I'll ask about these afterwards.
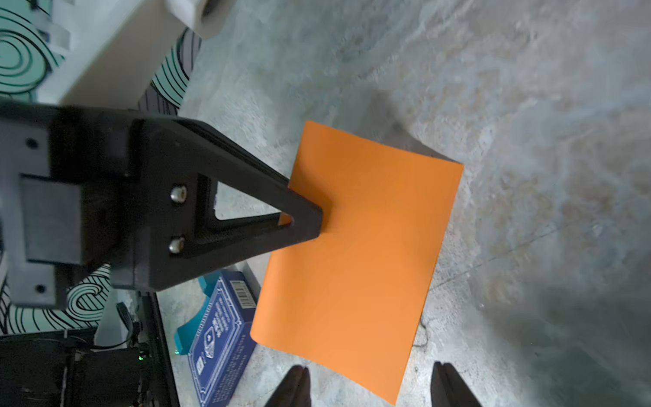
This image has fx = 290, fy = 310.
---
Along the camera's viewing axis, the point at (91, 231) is 0.124 meters out.
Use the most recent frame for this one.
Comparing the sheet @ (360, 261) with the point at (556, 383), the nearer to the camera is the point at (556, 383).
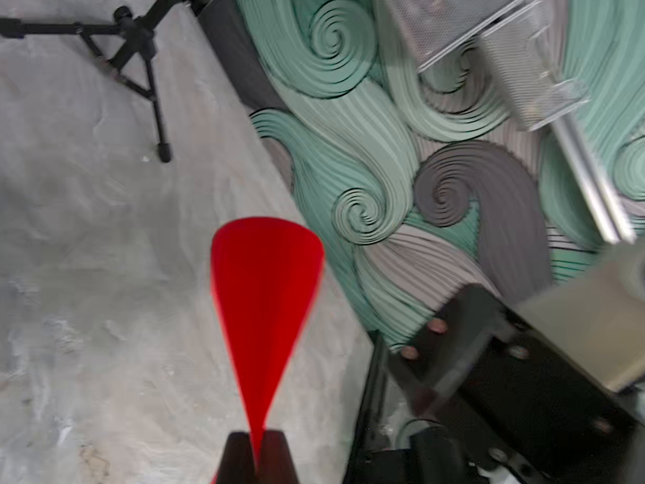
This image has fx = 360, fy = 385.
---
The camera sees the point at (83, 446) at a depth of 0.224 meters.
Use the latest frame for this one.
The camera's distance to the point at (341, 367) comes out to 0.601 meters.
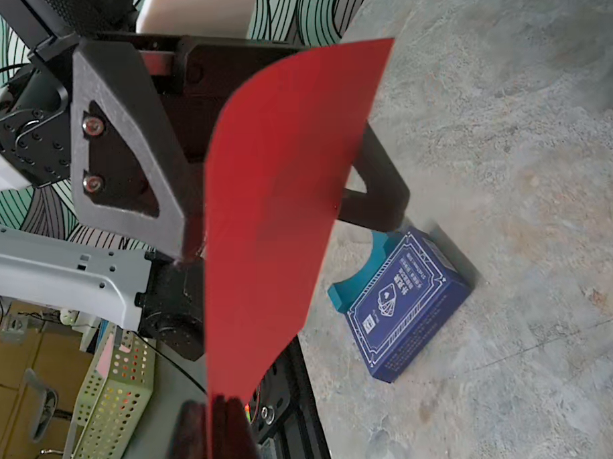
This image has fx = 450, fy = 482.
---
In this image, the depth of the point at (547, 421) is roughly 0.274 meters.
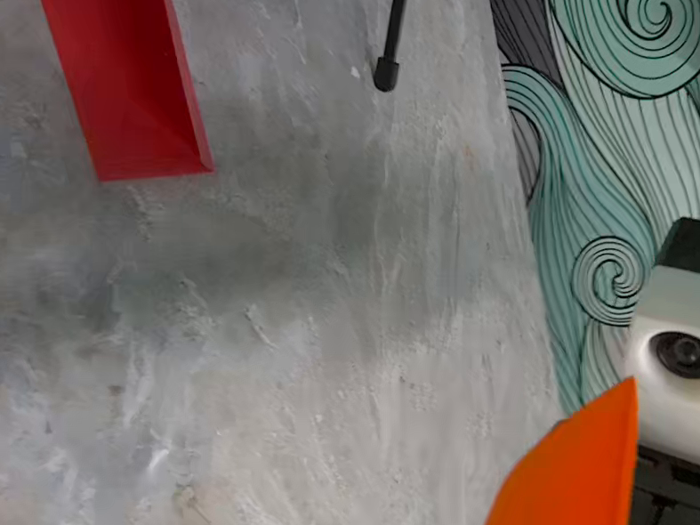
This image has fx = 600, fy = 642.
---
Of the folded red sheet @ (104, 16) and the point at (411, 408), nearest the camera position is the folded red sheet @ (104, 16).
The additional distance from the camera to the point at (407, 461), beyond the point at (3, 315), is 0.178 meters.
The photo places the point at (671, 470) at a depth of 0.181 meters.
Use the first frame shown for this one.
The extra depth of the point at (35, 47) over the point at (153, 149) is 0.340 meters.
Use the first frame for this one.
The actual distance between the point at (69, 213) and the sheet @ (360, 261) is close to 0.118 meters.
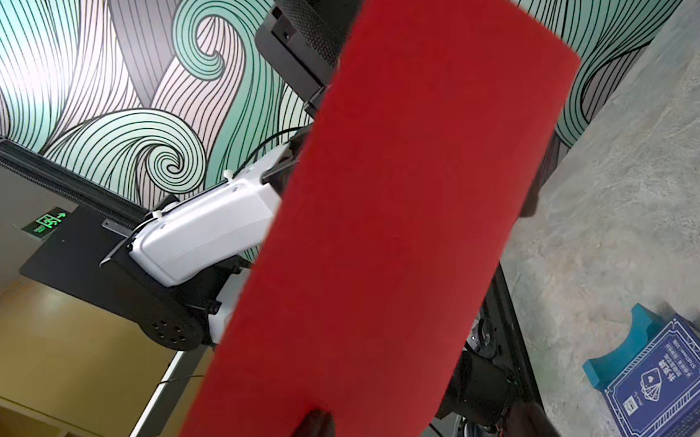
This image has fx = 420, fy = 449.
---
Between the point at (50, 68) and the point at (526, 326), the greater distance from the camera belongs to the point at (50, 68).
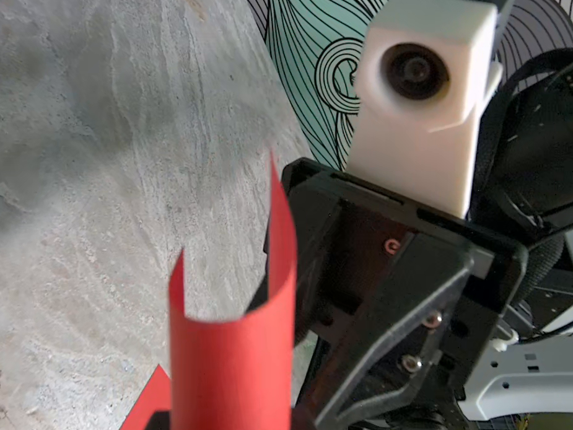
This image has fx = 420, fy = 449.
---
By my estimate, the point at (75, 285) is 0.261 meters from the camera.
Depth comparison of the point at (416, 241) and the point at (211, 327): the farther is the point at (416, 241).
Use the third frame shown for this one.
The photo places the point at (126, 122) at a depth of 0.135 meters.
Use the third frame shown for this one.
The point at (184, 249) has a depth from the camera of 0.126 meters.
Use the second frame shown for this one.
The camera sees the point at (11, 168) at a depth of 0.247 meters.
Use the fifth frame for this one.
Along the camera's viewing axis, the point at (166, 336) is 0.455 meters out.
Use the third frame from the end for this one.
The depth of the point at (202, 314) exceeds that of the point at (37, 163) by 0.045 meters.
